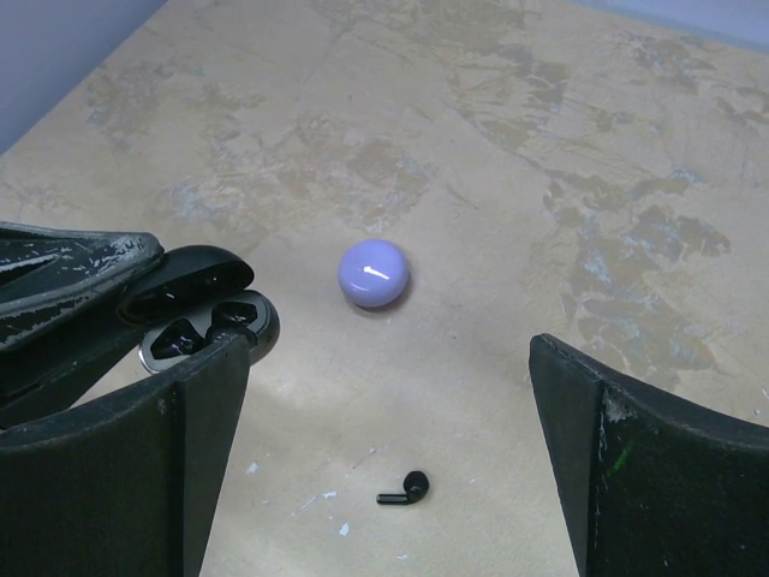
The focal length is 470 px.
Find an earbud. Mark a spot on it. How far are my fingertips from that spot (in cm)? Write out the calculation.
Where the fingertips would meet: pixel (388, 345), depth ≈ 15.0 cm
Earbud: pixel (406, 488), depth ≈ 27.7 cm
Forward = object depth - fingertip depth = 27.7 - 15.0 = 12.7 cm
Right of the fingertips ≈ 1.0 cm
Down from the fingertips ≈ 9.8 cm
Distance = √(forward² + right² + down²) = √(12.7² + 1.0² + 9.8²) = 16.1 cm
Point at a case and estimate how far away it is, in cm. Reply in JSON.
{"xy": [204, 325], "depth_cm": 16.8}
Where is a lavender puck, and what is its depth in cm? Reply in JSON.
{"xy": [374, 272], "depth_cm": 32.3}
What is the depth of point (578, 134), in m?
0.370
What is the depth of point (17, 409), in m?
0.161
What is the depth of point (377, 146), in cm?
39.4
